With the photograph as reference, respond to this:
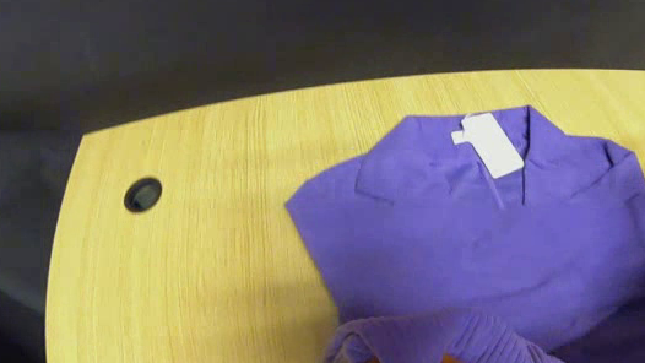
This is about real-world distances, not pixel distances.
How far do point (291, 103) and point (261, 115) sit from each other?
0.04 m

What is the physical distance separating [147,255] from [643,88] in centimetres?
79.8

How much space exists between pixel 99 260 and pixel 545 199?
1.819 feet

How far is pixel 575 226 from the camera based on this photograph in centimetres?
37.2

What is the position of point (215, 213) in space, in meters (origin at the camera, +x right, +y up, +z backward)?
(-0.128, -0.041, -0.451)

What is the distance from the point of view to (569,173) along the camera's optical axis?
0.41 metres

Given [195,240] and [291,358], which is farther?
[195,240]

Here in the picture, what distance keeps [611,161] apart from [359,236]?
0.35 meters

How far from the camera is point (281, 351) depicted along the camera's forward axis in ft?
1.14

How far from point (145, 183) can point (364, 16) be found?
0.36m

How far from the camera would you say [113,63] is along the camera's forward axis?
40.4 cm

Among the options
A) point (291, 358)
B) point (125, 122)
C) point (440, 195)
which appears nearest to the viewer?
point (291, 358)

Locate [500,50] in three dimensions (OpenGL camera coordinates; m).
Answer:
(0.225, 0.203, -0.455)

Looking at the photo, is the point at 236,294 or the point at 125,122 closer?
the point at 236,294

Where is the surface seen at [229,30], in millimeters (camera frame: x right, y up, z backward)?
(-108, 184, -391)

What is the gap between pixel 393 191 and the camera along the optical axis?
0.43m

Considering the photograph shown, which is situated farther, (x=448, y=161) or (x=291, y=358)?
(x=448, y=161)

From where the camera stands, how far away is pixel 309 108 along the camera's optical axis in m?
0.52

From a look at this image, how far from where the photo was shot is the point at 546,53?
0.46 metres

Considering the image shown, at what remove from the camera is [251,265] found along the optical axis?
15.97 inches

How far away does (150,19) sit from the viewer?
0.36m

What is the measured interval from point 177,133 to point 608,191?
58.1 centimetres

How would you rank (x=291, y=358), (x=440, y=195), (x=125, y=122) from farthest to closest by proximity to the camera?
(x=125, y=122)
(x=440, y=195)
(x=291, y=358)
